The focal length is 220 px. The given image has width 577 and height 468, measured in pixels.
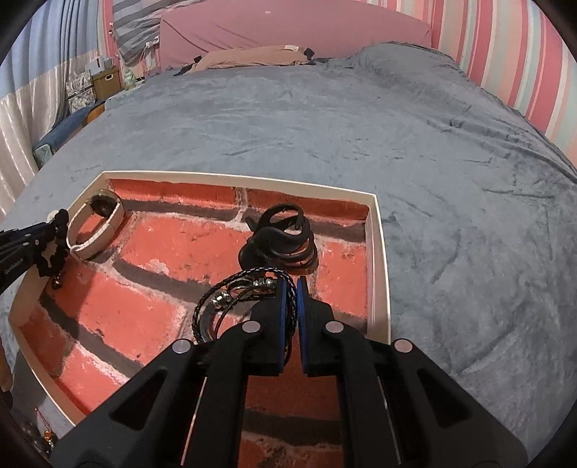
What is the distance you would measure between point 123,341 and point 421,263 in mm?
255

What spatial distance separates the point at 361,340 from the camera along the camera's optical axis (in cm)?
6.8

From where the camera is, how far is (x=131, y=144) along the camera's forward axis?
1.091 feet

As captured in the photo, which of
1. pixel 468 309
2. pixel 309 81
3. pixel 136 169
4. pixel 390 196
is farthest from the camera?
pixel 309 81

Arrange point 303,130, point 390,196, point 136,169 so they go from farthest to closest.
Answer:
point 303,130 > point 136,169 > point 390,196

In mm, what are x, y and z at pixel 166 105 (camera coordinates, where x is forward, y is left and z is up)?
(487, 345, 348)

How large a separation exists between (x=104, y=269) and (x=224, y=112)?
0.370m

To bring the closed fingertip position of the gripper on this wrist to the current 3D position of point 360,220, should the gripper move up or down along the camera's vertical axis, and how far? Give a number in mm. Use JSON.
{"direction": "up", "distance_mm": 44}

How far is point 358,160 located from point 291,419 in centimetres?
29.3

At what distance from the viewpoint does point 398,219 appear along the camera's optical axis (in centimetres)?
20.9

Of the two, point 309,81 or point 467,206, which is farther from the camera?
point 309,81

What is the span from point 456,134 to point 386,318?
495mm

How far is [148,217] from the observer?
20.2cm

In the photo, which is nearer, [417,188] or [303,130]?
[417,188]

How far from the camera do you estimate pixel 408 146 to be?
327 mm

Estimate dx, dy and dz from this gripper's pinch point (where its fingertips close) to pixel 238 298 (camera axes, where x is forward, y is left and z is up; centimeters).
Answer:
(0.5, 3.3, -0.8)

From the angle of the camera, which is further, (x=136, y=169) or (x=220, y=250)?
(x=136, y=169)

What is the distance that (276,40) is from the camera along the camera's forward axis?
42.20 inches

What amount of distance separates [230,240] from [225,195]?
5.0 centimetres

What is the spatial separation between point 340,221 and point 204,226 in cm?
12.5

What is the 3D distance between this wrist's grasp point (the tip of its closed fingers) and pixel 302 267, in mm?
30

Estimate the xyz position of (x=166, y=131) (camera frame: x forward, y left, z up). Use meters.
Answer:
(0.354, 0.236, 0.189)

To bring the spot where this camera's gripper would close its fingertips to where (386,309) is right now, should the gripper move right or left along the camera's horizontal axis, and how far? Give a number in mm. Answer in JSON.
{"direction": "right", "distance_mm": 54}

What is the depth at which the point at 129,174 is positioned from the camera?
0.211 m

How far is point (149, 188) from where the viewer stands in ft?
0.718

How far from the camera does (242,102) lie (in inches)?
17.43

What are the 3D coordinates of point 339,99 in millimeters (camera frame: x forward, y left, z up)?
(480, -127, 323)
